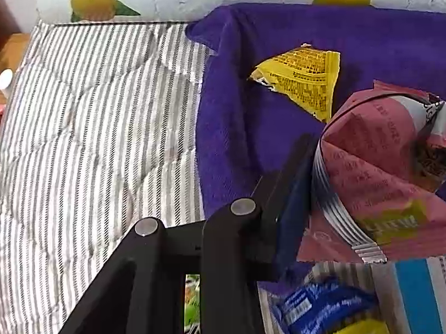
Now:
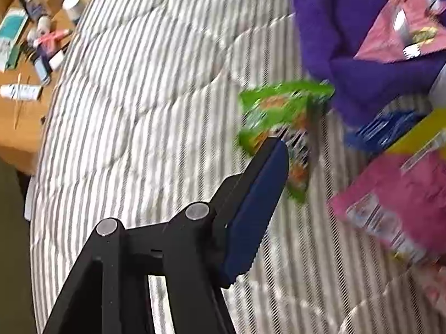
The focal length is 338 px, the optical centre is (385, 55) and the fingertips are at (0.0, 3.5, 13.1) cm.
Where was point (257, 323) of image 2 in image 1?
out of view
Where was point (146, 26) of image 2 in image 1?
[55, 155]
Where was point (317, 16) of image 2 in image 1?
[221, 162]
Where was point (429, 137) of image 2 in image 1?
out of view
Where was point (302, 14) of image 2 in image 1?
[204, 160]
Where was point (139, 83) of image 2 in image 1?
[57, 227]
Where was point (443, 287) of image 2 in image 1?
out of view
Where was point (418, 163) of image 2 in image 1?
out of view
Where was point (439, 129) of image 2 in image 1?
out of view
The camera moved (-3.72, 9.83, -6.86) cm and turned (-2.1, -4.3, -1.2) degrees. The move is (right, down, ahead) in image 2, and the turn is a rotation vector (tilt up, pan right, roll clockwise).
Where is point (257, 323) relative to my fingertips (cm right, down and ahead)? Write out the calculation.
In image 1: out of view, so can't triangulate
Depth ≈ 15.5 cm
Right of the camera ≈ -8.3 cm
Down from the camera ≈ 17.3 cm
From the fingertips = (right, down, depth) - fingertips = (-8.3, 17.3, 15.5) - (0.0, 3.5, 13.1) = (-8.3, 13.8, 2.4) cm
Between the fingers? no
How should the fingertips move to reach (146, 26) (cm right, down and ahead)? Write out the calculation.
In image 1: (55, 155)
Lens distortion: too large to triangulate
Depth ≈ 26.0 cm
Right of the camera ≈ -22.6 cm
Down from the camera ≈ -2.8 cm
From the fingertips = (right, down, depth) - fingertips = (-22.6, -2.8, 26.0) - (0.0, 3.5, 13.1) = (-22.6, -6.3, 12.9) cm
Between the fingers? no
